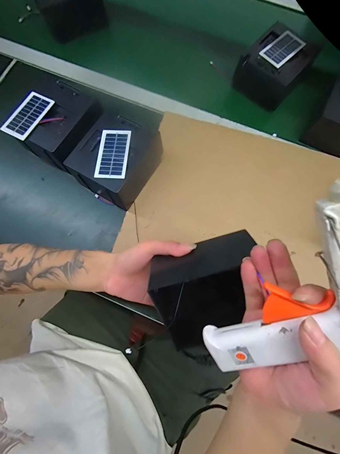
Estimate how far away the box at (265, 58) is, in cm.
47.7
